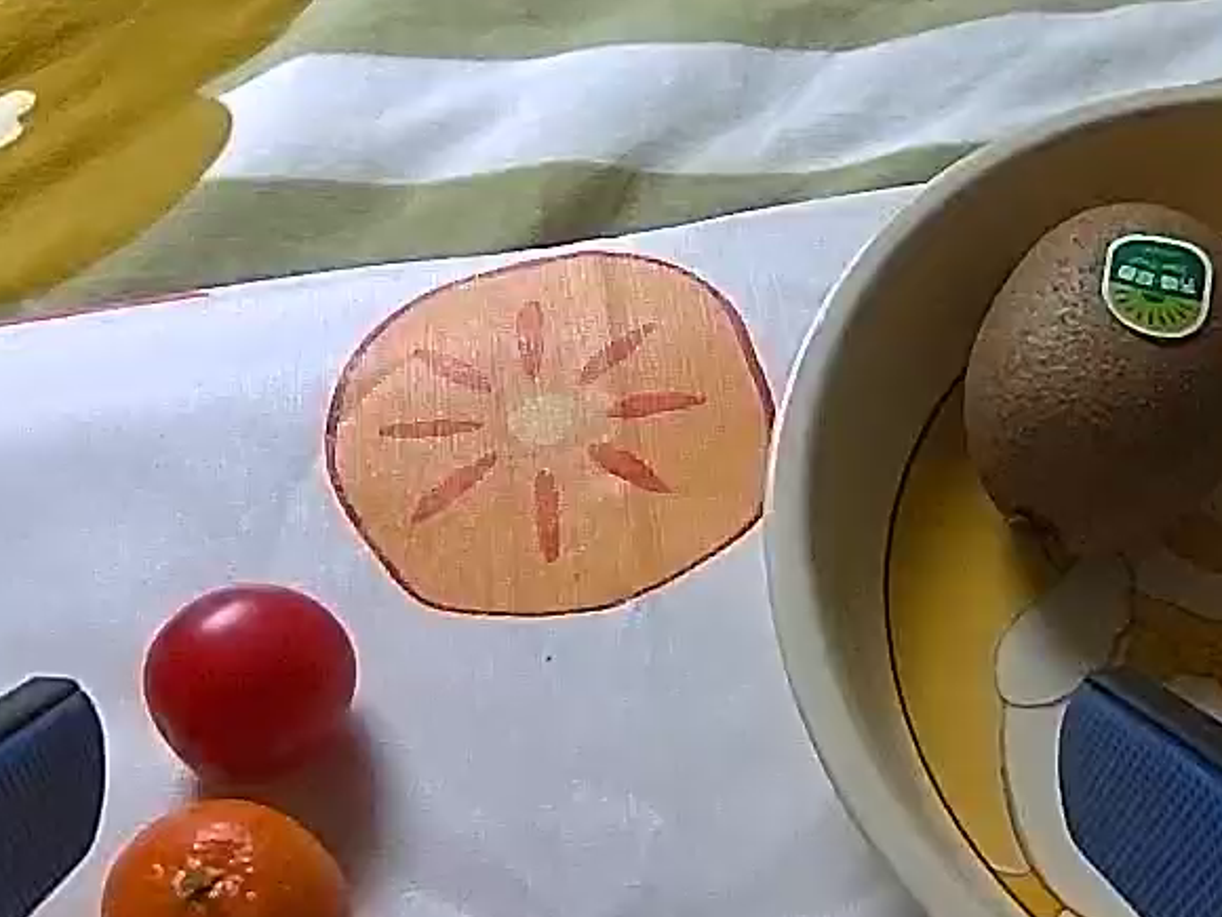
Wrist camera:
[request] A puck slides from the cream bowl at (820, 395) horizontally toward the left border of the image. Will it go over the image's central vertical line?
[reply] yes
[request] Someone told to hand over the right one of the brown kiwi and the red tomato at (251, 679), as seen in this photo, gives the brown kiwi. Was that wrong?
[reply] no
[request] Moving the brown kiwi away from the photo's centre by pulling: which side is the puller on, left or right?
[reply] right
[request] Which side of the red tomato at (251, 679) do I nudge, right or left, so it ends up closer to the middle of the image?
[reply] left
